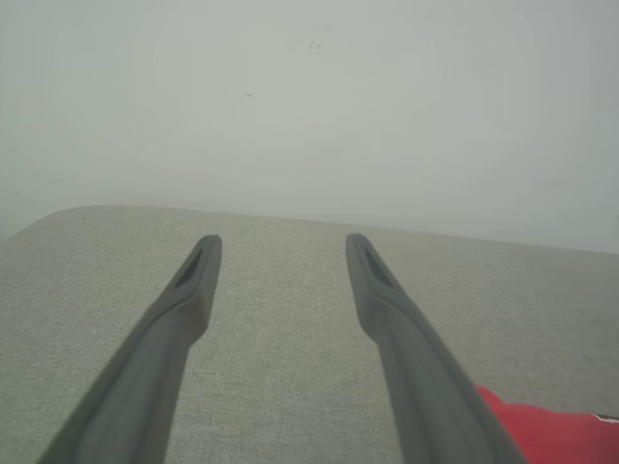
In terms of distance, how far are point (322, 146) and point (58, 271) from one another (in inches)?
18.39

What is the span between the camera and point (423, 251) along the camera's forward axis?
466 mm

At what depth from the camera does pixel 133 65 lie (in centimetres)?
53.9

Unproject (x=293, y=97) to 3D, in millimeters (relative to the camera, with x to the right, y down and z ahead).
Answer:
(-30, -249, 574)

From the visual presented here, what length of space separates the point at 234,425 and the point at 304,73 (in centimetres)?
53.7

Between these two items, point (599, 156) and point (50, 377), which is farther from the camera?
point (599, 156)

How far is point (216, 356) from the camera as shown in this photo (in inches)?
10.52

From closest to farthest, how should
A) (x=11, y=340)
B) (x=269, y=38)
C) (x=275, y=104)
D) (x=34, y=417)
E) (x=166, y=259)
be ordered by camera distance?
(x=34, y=417) → (x=11, y=340) → (x=166, y=259) → (x=269, y=38) → (x=275, y=104)

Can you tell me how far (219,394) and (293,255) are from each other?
0.667ft

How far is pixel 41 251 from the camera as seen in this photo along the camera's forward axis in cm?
37.1

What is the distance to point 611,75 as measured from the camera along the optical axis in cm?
56.9

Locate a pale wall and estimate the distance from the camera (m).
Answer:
(296, 96), 0.573 m

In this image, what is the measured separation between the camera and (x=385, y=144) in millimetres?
621

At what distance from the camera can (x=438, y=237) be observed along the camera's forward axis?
51.3 cm

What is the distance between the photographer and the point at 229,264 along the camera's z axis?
1.243ft

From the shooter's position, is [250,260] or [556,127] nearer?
[250,260]

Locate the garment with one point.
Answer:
(567,432)

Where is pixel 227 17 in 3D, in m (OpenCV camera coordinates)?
(-0.138, -0.362, 0.507)

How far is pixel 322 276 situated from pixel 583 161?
2.094 ft
